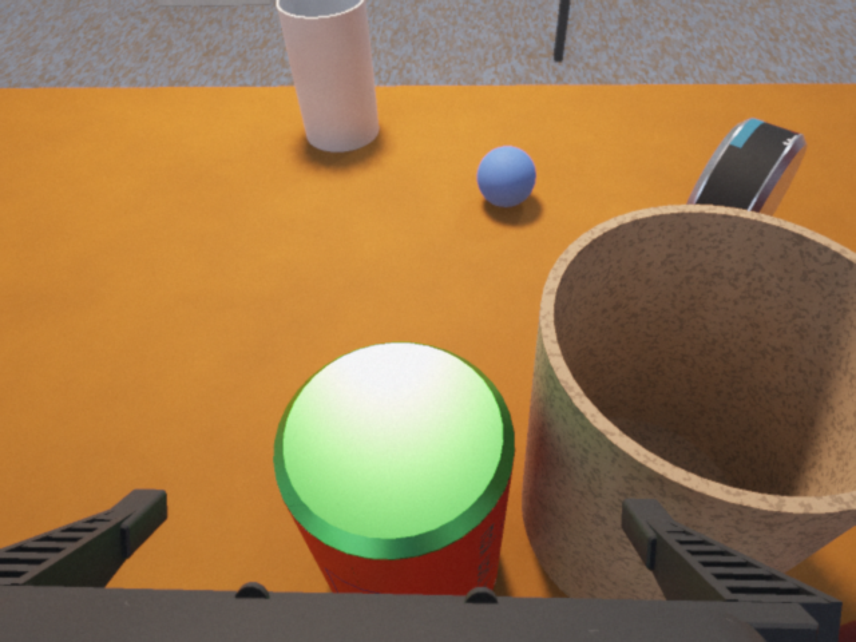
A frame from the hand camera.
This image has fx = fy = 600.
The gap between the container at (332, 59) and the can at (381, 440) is 27.9 cm.
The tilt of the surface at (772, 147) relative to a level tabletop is 11°.
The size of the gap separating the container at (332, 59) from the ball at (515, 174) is 10.6 cm.
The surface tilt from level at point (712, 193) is 58°.
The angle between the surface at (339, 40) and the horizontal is 90°.
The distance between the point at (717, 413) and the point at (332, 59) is 32.7 cm.
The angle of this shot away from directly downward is 40°.
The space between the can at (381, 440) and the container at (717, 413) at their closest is 1.0 cm.
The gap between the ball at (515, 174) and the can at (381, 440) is 19.5 cm.
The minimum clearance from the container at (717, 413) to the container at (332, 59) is 27.5 cm.
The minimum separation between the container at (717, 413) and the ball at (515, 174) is 15.7 cm.
